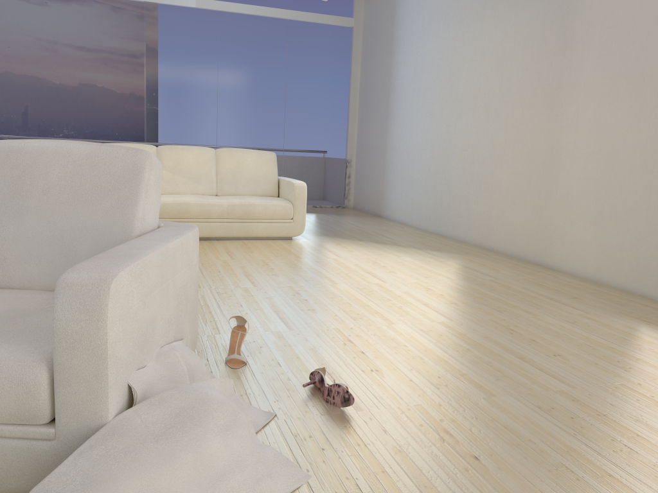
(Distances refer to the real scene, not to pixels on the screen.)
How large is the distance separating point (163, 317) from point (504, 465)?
1067 millimetres

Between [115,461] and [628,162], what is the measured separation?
3.88m

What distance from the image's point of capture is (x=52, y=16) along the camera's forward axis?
1208 centimetres

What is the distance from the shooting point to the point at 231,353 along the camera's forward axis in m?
2.37

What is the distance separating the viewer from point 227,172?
19.1 ft

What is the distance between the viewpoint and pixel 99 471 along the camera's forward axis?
118cm

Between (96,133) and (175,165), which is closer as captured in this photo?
(175,165)

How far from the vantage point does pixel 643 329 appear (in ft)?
10.0

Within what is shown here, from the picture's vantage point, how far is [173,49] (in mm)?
7856

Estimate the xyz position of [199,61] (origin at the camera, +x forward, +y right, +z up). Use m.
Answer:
(7.99, -1.82, 2.60)

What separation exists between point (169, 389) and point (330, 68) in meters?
7.80

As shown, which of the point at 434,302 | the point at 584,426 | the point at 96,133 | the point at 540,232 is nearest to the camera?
the point at 584,426

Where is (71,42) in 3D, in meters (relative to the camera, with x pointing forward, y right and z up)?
(12.51, -5.66, 4.48)

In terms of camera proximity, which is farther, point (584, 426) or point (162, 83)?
point (162, 83)

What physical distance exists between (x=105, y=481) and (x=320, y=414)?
858mm

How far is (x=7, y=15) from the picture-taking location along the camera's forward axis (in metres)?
11.3

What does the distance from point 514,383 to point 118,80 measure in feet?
44.6

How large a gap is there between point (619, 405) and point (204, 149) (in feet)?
15.3

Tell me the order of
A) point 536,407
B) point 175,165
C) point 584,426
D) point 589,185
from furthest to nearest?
point 175,165 > point 589,185 > point 536,407 > point 584,426

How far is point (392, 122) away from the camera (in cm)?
761

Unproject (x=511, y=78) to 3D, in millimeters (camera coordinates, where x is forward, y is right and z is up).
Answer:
(5178, 1661, 1527)

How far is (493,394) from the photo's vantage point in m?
2.12
